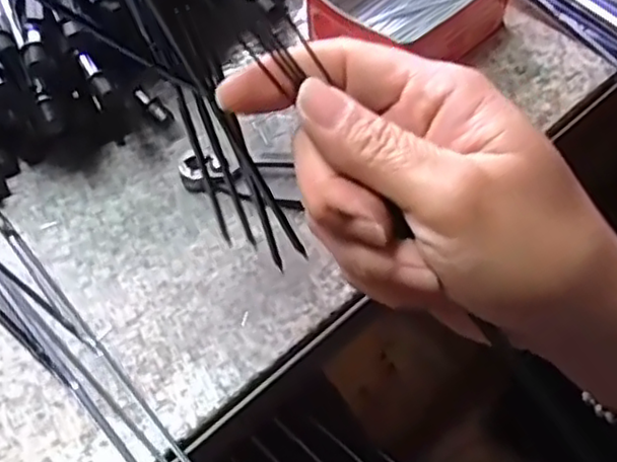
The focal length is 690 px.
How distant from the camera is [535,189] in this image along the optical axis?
188 millimetres

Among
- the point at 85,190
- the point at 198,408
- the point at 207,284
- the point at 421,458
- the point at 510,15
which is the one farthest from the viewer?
the point at 421,458

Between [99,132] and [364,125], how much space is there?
307mm

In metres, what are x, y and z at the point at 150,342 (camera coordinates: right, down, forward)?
(-0.087, 0.062, 0.380)

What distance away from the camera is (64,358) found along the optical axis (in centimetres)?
37.3

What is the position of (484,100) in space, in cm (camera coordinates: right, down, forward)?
(5.0, -3.7, 19.7)

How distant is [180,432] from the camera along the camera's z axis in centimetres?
35.1

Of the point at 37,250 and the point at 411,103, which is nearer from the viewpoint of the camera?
the point at 411,103

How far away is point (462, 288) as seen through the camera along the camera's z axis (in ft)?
0.63

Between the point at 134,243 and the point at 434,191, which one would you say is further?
the point at 134,243

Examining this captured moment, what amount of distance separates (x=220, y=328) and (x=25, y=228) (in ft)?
0.47

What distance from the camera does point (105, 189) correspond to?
444 mm

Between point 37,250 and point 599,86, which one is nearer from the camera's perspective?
point 37,250

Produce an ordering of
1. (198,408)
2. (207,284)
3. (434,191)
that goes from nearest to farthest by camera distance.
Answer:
(434,191) < (198,408) < (207,284)

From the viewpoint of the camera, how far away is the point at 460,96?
199 mm

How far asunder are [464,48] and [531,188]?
1.021 feet

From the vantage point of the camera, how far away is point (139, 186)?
0.44 meters

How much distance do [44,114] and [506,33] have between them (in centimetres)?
32.5

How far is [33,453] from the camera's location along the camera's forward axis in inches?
13.75

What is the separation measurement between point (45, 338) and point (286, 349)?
13.5 centimetres

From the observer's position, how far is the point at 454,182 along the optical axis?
0.18 metres

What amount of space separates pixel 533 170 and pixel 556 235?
0.74 inches

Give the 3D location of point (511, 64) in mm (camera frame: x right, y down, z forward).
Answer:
(142, -116, 486)
